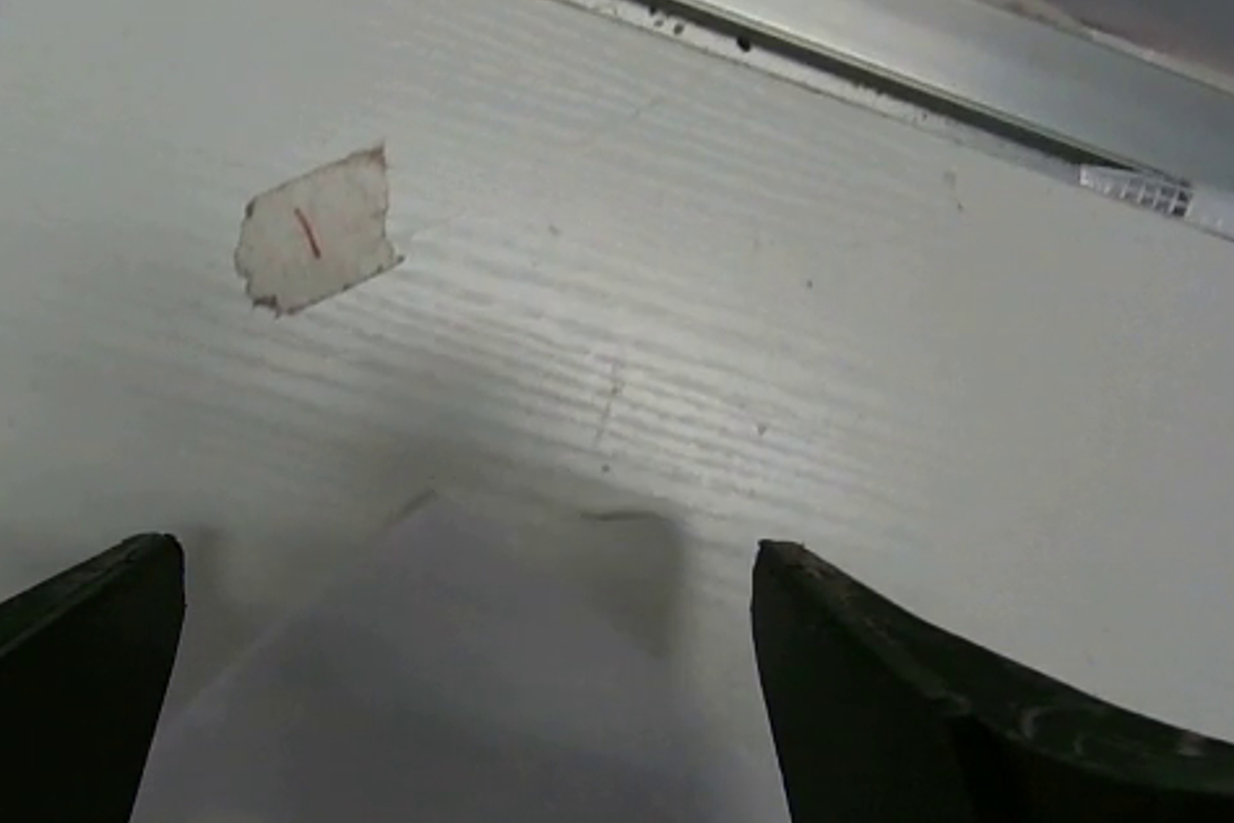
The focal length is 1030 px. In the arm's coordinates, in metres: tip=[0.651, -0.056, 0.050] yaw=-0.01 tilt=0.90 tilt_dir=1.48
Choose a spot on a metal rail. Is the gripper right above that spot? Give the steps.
Metal rail: pixel (779, 35)
Spot straight below the gripper: (453, 548)
Offset right in the picture ≈ 0.055 m
Offset up in the picture ≈ 0.088 m
Picture right, in the arm's axes = (cos(yaw), sin(yaw)) = (cos(-0.01), sin(-0.01)) = (1.000, -0.010)
Picture up, in the arm's axes = (-sin(yaw), cos(yaw)) = (0.010, 1.000)
Move = offset right · picture right + offset up · picture up = 0.055 · (1.000, -0.010) + 0.088 · (0.010, 1.000) = (0.056, 0.087) m
New position = tip + move = (0.651, -0.056) + (0.056, 0.087) = (0.707, 0.031) m
Distance to move = √(0.056² + 0.087²) = 0.103 m
Lined up (within 0.02 m)? 0.103 ≥ 0.02, so no
